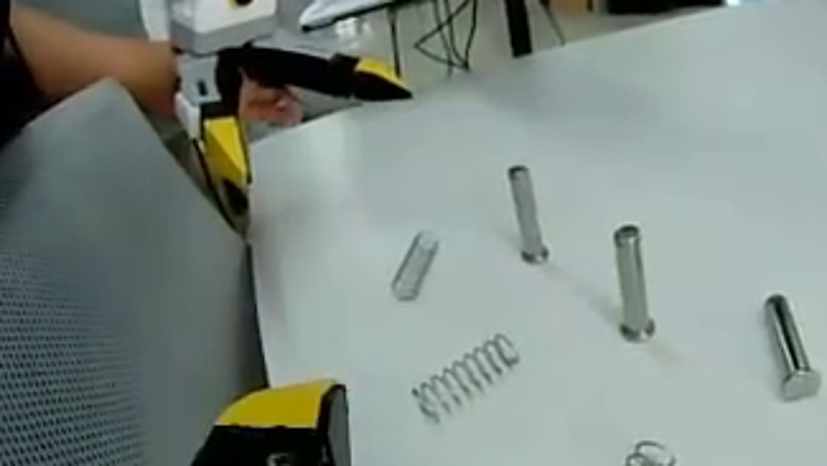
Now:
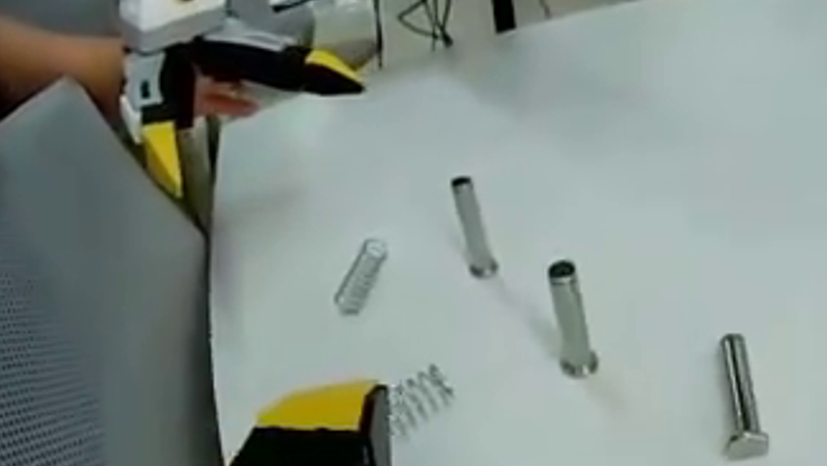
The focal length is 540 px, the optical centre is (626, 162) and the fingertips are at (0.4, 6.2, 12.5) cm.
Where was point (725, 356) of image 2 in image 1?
[771, 315]
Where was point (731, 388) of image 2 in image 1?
[780, 340]
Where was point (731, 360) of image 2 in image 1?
[777, 317]
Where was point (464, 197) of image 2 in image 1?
[520, 184]
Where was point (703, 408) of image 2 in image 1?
[756, 359]
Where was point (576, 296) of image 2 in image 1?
[637, 263]
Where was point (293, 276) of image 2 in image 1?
[342, 270]
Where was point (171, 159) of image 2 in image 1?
[236, 151]
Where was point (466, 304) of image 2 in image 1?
[521, 285]
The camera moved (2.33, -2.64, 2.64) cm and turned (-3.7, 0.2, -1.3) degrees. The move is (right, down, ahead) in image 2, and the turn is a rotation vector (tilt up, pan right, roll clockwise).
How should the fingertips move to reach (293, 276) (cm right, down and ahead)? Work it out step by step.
Same point in image 1: (342, 270)
Lens distortion: too large to triangulate
Depth ≈ 28.7 cm
Right of the camera ≈ -20.9 cm
Down from the camera ≈ 7.1 cm
Offset = (right, down, depth) - fingertips = (-20.9, 7.1, 28.7) - (0.4, 6.2, 12.5) = (-21.3, 0.9, 16.2) cm
Is that point where the fingertips would close? no
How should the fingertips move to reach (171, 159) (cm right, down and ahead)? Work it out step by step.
Same point in image 1: (236, 151)
Lens distortion: too large to triangulate
Depth ≈ 20.8 cm
Right of the camera ≈ -23.8 cm
Down from the camera ≈ -0.2 cm
Offset = (right, down, depth) - fingertips = (-23.8, -0.2, 20.8) - (0.4, 6.2, 12.5) = (-24.2, -6.4, 8.3) cm
Is that point where the fingertips would close? no
